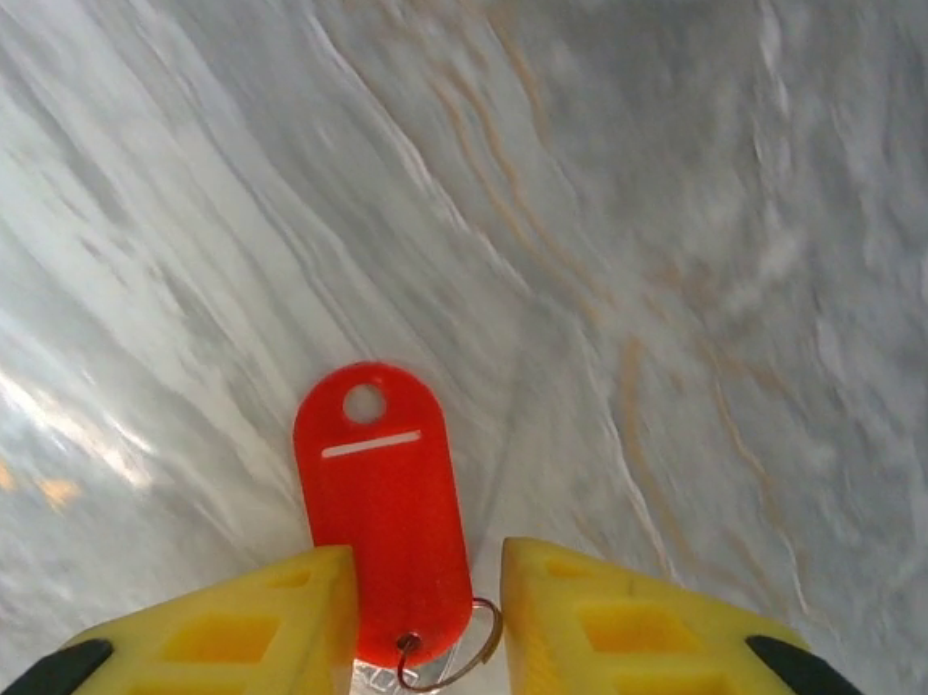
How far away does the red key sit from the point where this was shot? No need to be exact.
9 cm or so.
